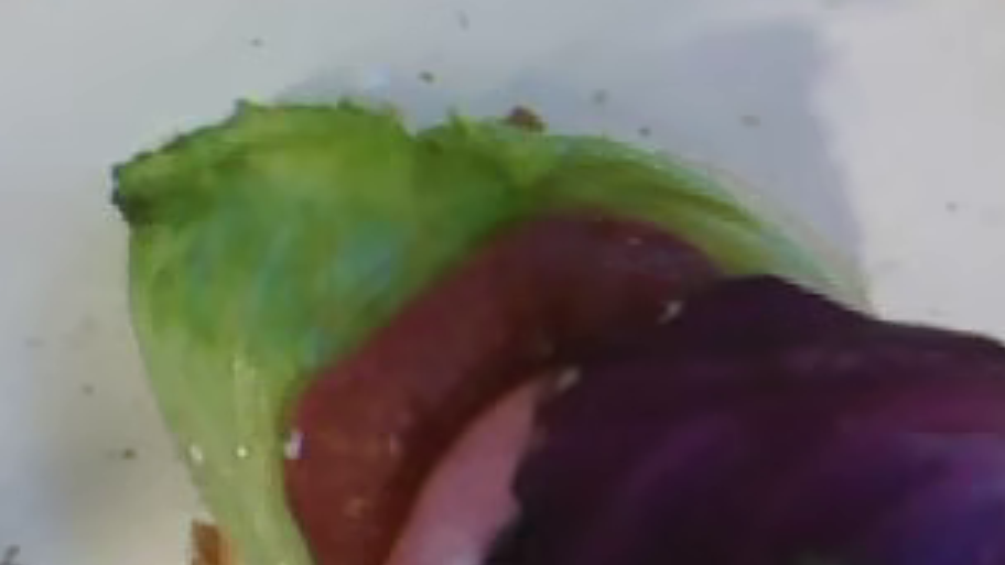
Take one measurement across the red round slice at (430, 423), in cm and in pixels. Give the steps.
True size ≈ 5.2 cm
Edges: (314, 554), (613, 218)
Apparent size = √((613 - 314)² + (554 - 218)²) = 450 px
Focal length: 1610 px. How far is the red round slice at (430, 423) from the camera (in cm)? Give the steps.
Depth = focal length × true size / apparent size = 1610 × 5.2 / 450 = 18.6 cm
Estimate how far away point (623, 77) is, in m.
0.206
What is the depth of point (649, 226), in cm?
18.6
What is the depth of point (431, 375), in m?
0.182
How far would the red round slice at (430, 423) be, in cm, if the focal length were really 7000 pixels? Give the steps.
Depth = focal length × true size / apparent size = 7000 × 5.2 / 450 = 80.9 cm
